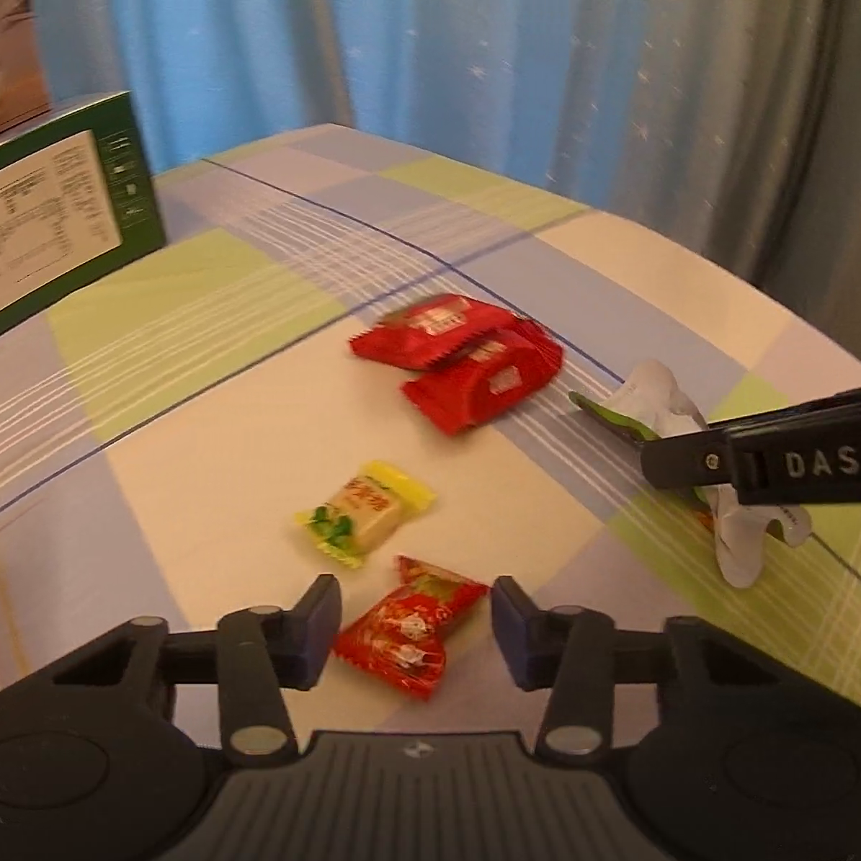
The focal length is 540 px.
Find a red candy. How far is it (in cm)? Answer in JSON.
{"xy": [516, 359], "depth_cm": 22.0}
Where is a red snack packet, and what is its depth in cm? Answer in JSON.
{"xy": [396, 642], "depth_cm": 15.2}
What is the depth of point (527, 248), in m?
0.333
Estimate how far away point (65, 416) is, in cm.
23.7
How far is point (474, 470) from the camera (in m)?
0.214
